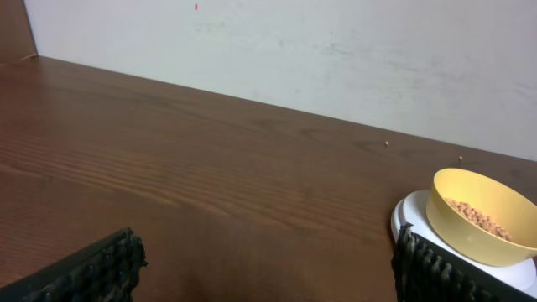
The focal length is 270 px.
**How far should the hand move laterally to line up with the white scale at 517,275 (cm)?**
right by 24.9 cm

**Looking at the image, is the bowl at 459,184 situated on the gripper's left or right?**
right

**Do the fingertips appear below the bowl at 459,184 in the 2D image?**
yes

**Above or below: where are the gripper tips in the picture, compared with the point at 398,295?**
above

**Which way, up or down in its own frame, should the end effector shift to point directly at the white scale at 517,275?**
down

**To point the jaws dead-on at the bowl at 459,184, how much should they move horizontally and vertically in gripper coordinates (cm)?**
right by 23.7 cm, down by 11.4 cm

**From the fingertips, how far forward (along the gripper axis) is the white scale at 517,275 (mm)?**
120 mm

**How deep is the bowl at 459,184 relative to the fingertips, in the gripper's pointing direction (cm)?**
21.5 cm

